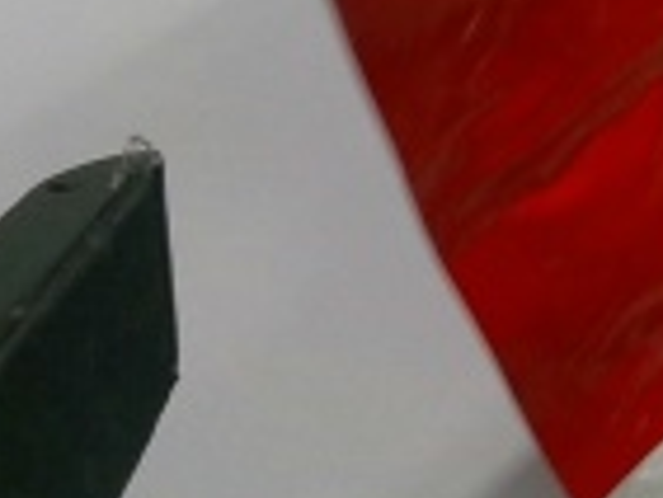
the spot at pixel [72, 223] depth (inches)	3.3
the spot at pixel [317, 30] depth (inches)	9.0
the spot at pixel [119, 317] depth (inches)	3.4
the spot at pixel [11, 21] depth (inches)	9.4
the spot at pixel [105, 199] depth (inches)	3.4
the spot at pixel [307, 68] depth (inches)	8.8
